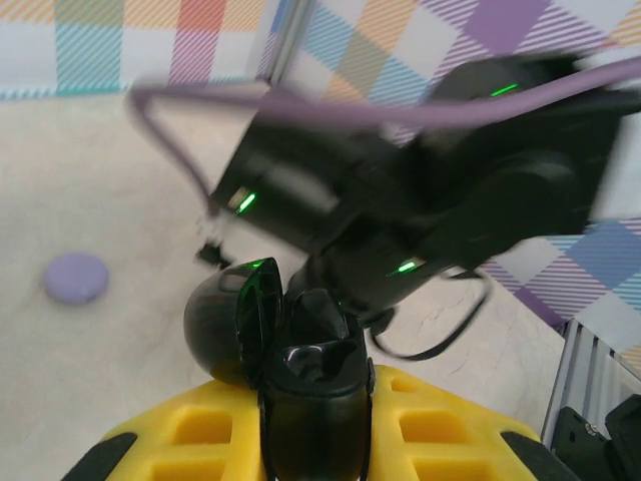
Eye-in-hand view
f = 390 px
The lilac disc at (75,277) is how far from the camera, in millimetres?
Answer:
The z-distance from the camera to the lilac disc at (75,277) is 336 millimetres.
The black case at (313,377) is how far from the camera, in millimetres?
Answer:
The z-distance from the camera to the black case at (313,377) is 74 millimetres.
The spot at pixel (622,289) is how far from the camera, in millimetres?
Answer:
The z-distance from the camera to the spot at pixel (622,289) is 604 millimetres.
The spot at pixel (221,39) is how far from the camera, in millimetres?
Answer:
The z-distance from the camera to the spot at pixel (221,39) is 686 millimetres.
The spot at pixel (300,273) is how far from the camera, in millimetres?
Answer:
The z-distance from the camera to the spot at pixel (300,273) is 255 millimetres.
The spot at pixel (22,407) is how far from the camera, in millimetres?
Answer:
The z-distance from the camera to the spot at pixel (22,407) is 273 millimetres.
